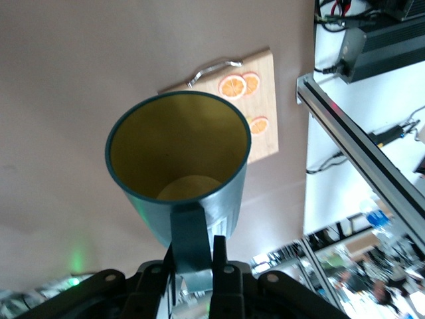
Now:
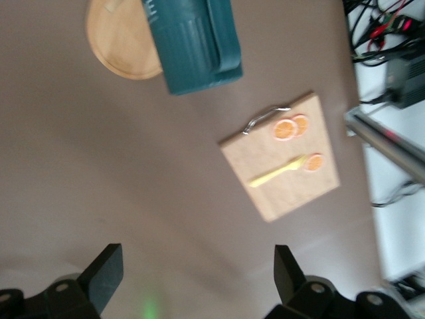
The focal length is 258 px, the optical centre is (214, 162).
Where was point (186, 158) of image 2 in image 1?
[119, 104]
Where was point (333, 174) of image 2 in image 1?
[275, 139]
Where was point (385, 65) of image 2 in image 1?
[344, 33]
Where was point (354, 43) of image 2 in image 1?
[320, 1]
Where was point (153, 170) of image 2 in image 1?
[78, 114]
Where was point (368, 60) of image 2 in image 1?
[330, 24]
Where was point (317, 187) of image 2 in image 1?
[257, 150]
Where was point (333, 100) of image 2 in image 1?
[287, 62]
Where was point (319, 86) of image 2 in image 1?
[276, 44]
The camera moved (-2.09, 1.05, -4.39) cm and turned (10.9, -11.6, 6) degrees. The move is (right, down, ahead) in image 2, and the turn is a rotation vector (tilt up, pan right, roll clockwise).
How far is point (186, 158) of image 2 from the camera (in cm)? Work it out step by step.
Match in image 1: (119, 104)
Lens distortion: small
With the camera's turn undone = (119, 104) rotated by (-10.9, 11.6, -6) degrees = (174, 163)
Shift in x = 174 - 186 = -12 px
Pixels from centre = 174 - 214 = -40 px
Depth = (focal length * move right - pixels from centre * move ahead) / shift = (258 * (-2.09) - (-40) * (-4.39)) / (-12) = (-539.22 - 175.6) / (-12) = -714.82 / (-12) = 59.6 cm
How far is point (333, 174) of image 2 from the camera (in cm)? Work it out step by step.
Match in image 1: (275, 139)
Lens distortion: small
With the camera's turn undone = (275, 139) rotated by (-10.9, 11.6, -6) degrees = (333, 179)
Shift in y = 179 - 174 = 5 px, too small to triangulate
Estimated depth: about 71.8 cm
